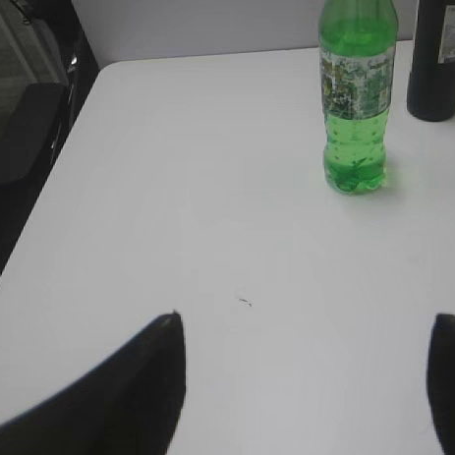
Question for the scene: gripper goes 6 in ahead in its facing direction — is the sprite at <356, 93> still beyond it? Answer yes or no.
Yes
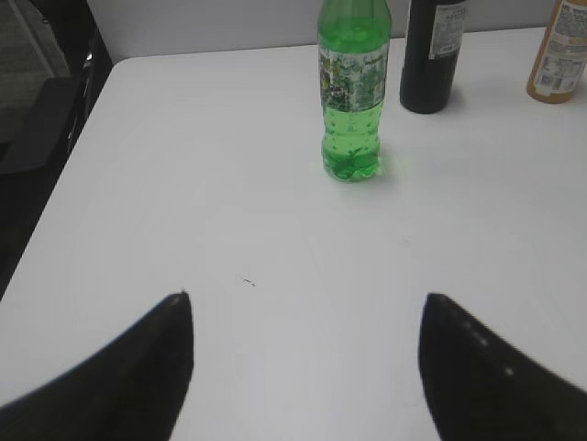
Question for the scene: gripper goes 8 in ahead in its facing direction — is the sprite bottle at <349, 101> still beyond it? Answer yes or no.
Yes
